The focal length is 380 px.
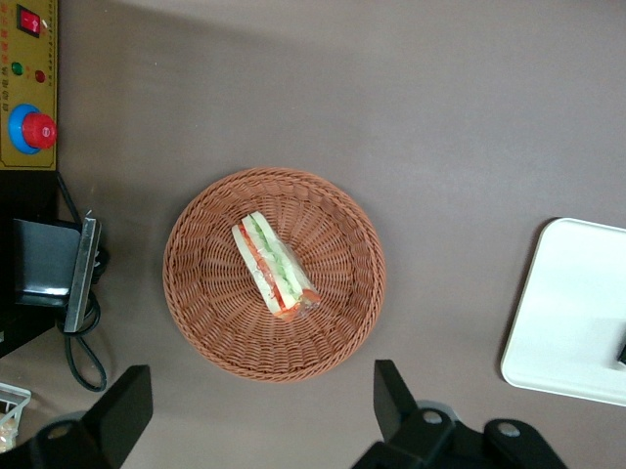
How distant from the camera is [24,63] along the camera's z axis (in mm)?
440

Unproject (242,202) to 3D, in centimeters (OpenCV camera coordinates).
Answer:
(-10.1, -5.0, 52.0)

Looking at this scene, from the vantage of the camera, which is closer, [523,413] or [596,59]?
[596,59]

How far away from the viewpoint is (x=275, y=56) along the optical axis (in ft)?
1.656

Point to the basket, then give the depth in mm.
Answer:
(210,323), 544 mm

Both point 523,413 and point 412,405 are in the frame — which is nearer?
point 412,405

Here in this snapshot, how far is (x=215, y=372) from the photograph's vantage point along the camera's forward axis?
0.585 m

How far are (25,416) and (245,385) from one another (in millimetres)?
355

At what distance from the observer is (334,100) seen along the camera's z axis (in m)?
0.514

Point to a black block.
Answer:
(44, 275)

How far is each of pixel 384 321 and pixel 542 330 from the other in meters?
0.239

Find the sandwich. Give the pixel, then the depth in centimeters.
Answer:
(272, 267), 45.4 centimeters

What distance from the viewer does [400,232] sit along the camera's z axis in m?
0.546

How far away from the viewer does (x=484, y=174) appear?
53.2 centimetres

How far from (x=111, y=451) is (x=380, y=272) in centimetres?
41.4

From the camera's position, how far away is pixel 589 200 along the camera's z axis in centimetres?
53.8

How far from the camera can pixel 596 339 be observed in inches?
22.56

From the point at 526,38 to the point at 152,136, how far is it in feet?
1.714

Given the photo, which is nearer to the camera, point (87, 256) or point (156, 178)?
point (87, 256)

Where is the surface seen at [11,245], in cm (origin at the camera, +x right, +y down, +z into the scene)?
(-36.7, 0.7, 45.4)
